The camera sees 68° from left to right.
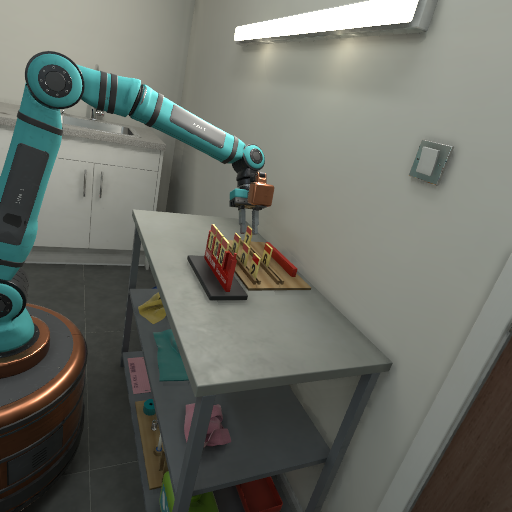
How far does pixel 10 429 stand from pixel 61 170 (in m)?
1.689

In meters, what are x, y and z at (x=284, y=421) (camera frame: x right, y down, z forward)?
(0.086, 0.498, 1.129)

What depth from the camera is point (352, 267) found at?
3.496 feet

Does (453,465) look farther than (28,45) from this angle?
No

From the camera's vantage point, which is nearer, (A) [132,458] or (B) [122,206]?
(A) [132,458]

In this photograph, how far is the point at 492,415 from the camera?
0.705m

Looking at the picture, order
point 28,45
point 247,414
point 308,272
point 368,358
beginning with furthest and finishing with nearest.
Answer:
point 28,45
point 308,272
point 247,414
point 368,358

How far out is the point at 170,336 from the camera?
135.4cm

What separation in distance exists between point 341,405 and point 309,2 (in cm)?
134.2

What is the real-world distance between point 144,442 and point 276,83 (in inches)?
57.05

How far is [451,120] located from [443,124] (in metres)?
0.019

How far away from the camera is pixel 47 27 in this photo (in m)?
2.379

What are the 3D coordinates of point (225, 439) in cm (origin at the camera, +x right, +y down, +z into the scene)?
(-8.2, 49.4, 101.2)

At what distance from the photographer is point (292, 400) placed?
1219mm

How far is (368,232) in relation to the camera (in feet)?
3.325

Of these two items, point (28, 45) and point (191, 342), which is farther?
point (28, 45)

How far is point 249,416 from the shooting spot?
1117mm

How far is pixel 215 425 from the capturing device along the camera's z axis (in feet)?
3.319

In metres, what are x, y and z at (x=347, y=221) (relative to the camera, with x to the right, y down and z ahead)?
(0.266, -0.100, 1.092)

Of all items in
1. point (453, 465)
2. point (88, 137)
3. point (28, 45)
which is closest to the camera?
point (453, 465)

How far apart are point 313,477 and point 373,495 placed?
274mm

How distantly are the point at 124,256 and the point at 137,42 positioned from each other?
148.9cm

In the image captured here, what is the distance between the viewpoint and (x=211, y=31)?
2.275m
